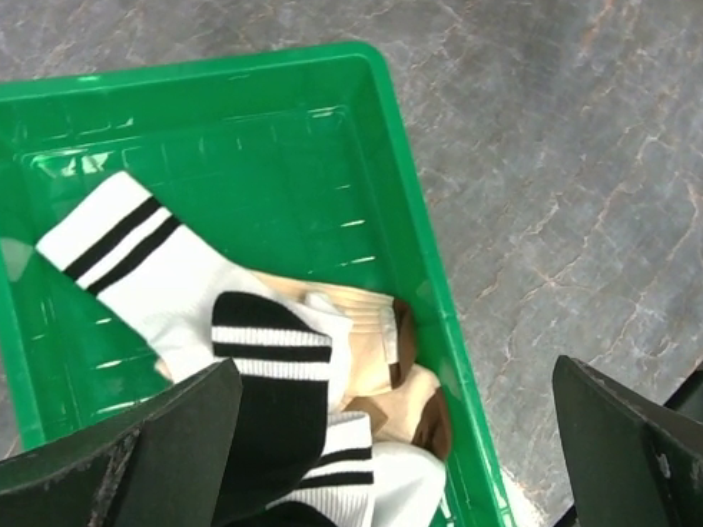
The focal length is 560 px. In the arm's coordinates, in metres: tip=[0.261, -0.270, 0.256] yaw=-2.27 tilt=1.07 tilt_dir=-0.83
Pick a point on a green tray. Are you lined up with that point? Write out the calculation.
Green tray: pixel (277, 152)
Spot straight below the gripper: (325, 388)
Error right in the image ≈ -0.032 m
Error up in the image ≈ 0.165 m
Image right, in the arm's axes = (cos(yaw), sin(yaw)) = (cos(-2.27), sin(-2.27)) = (-0.644, -0.765)
Image up, in the arm's axes = (-sin(yaw), cos(yaw)) = (0.765, -0.644)
Move = error right × image right + error up × image up = -0.032 × (-0.644, -0.765) + 0.165 × (0.765, -0.644) = (0.147, -0.082) m
Target = tip + move = (0.261, -0.270) + (0.147, -0.082) = (0.408, -0.352) m
Distance to move = √(0.147² + (-0.082)²) = 0.168 m
Lined up (within 0.02 m)? 0.168 ≥ 0.02, so no
